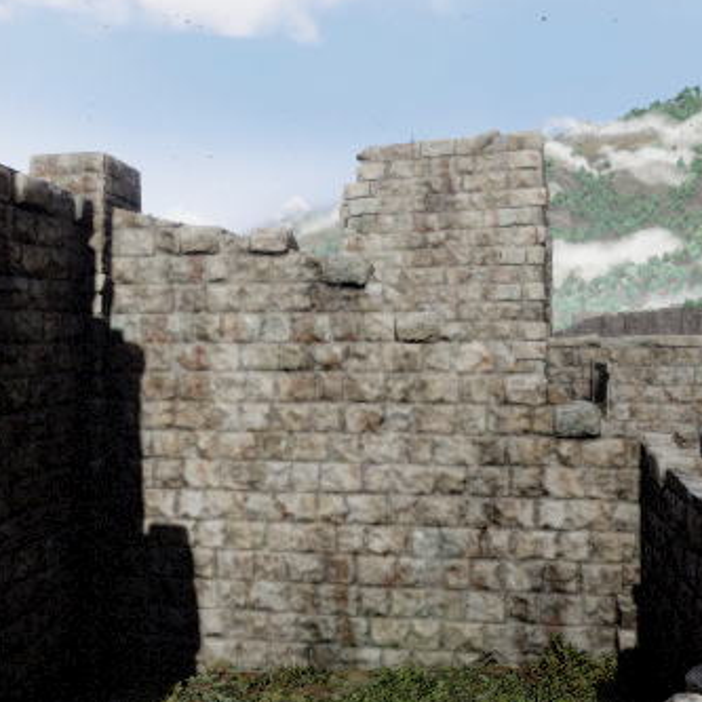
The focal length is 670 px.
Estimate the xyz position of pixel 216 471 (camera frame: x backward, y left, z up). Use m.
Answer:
(-11.00, 2.15, -1.93)

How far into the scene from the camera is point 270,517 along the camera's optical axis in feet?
35.5

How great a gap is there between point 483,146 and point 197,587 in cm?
1078

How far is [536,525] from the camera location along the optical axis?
10212mm

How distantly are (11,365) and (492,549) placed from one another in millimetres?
7434

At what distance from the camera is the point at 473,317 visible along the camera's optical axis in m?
15.1

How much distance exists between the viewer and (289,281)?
1089 cm

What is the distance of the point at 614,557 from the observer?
1004cm

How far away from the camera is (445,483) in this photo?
10.4 meters

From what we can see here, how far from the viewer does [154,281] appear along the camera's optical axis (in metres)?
11.3

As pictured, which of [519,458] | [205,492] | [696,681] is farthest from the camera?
[205,492]

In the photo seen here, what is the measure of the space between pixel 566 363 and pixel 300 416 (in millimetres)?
7525

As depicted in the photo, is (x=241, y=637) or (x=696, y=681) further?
(x=241, y=637)

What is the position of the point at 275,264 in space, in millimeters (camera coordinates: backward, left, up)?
(-10948, 1206, 1400)

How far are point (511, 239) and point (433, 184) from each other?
7.26 ft

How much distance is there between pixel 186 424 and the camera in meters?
11.1

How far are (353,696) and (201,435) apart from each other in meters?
4.54

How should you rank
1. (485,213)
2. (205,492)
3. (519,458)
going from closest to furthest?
(519,458) → (205,492) → (485,213)

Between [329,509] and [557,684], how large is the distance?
4.08 metres

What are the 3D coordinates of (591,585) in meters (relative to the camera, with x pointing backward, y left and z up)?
(-10.08, -3.65, -3.54)

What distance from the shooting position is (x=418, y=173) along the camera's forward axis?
1549 cm

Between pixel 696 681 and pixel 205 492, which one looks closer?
pixel 696 681

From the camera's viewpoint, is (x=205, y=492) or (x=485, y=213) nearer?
(x=205, y=492)
